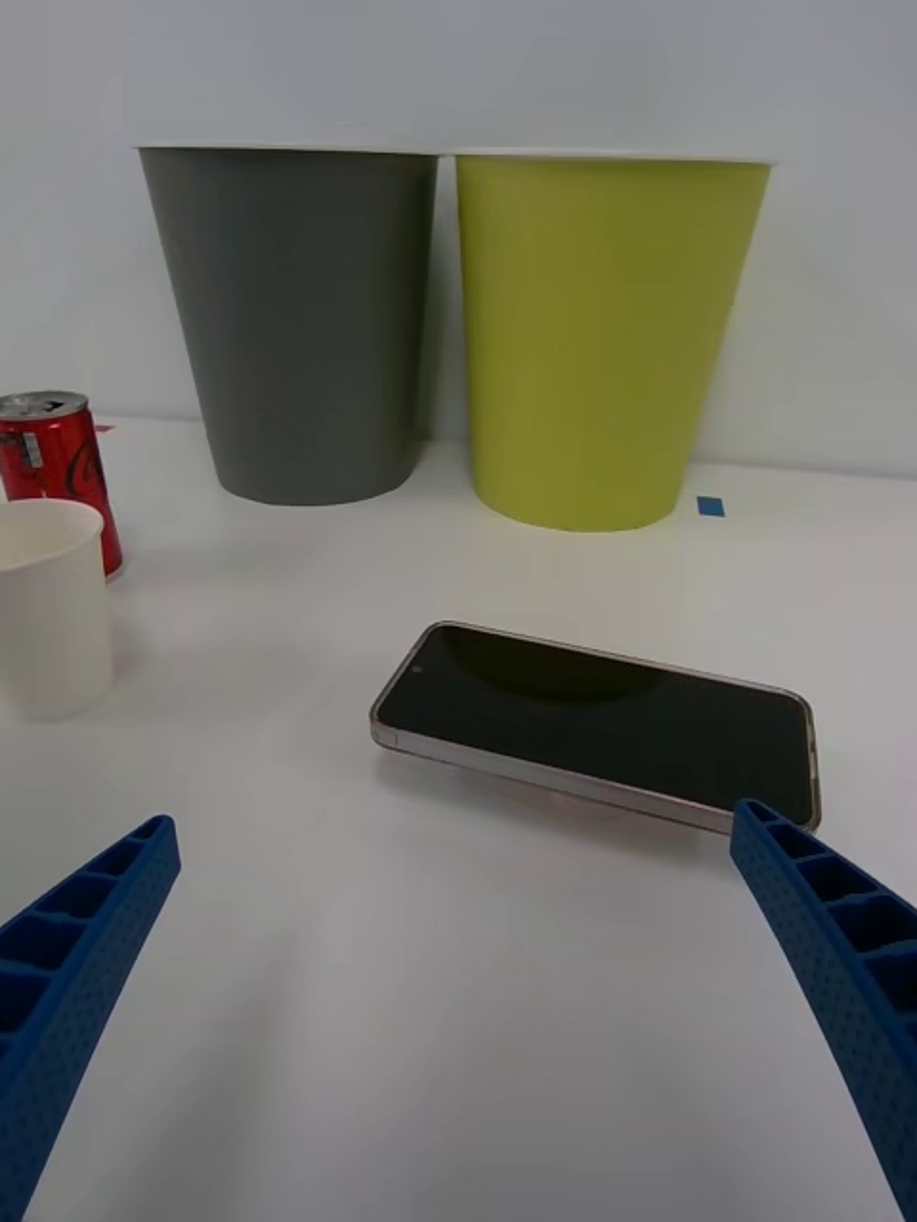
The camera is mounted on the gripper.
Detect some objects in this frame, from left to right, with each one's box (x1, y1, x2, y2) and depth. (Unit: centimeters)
1. red soda can: [0, 391, 122, 577]; 39.2 cm
2. white paper cup: [0, 498, 113, 718]; 32.2 cm
3. dark gray bin: [139, 147, 437, 504]; 46.0 cm
4. black smartphone: [371, 622, 820, 832]; 27.8 cm
5. yellow-green bin: [457, 153, 770, 531]; 43.3 cm

